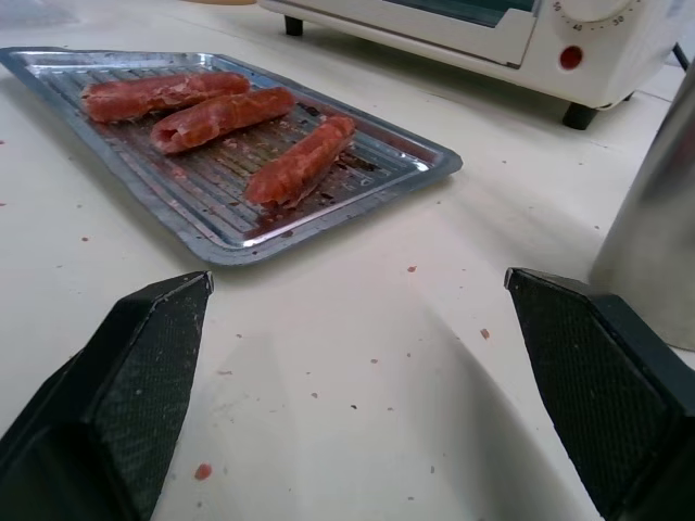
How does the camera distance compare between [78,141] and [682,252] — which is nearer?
[682,252]

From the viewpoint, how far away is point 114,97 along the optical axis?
20.5 centimetres

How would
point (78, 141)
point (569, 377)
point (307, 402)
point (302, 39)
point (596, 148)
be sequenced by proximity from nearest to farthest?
point (569, 377) < point (307, 402) < point (78, 141) < point (596, 148) < point (302, 39)

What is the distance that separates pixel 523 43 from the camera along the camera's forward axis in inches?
10.88

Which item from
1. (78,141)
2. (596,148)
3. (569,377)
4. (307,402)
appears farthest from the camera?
(596,148)

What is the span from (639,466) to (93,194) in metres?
0.18

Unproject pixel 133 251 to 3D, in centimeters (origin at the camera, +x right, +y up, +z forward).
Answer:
(-6.9, 0.3, 14.1)

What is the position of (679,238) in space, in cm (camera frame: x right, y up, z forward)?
(9.3, 0.6, 11.6)

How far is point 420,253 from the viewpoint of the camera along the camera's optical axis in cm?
16.1

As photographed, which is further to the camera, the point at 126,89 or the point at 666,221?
the point at 126,89

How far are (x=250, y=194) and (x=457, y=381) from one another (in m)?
0.10

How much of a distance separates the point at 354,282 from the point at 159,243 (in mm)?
68

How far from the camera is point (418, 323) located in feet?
0.42

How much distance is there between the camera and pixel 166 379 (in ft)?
0.25

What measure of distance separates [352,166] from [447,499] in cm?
15.7

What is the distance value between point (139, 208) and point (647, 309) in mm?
178

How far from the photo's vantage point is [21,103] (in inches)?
8.85

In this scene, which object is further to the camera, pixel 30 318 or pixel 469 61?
pixel 469 61

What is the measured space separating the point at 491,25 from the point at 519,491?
0.29 metres

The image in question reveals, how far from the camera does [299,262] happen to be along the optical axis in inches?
5.75

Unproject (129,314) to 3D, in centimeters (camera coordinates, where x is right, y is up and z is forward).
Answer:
(-3.5, -0.9, 7.0)

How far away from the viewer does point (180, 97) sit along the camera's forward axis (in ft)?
0.76

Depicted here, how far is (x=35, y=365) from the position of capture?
102mm
